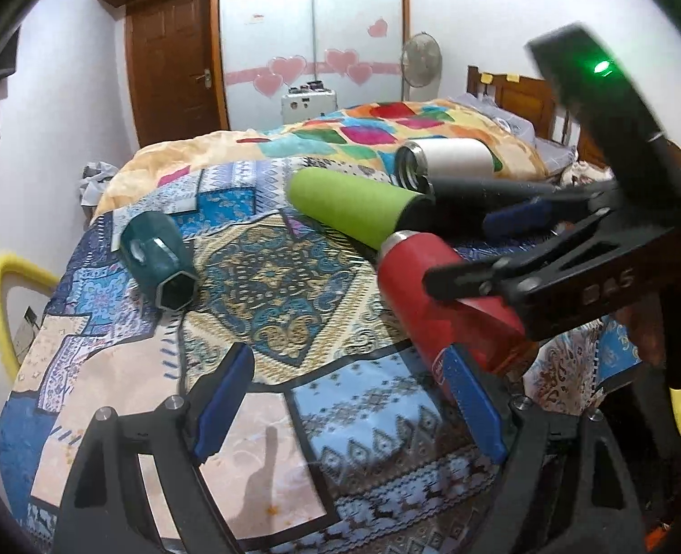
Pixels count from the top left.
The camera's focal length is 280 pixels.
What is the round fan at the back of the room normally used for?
Blowing air to cool people
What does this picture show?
Black grippers with blue pads are working over a patterned bedspread in a bedroom, with several cups and bottle-like containers lying on it.
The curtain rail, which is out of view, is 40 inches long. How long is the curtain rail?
The curtain rail is 40 inches long.
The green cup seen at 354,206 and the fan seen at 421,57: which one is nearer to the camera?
the green cup
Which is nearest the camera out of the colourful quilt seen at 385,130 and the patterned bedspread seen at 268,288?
the patterned bedspread
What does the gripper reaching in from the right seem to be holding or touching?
A red cylindrical container
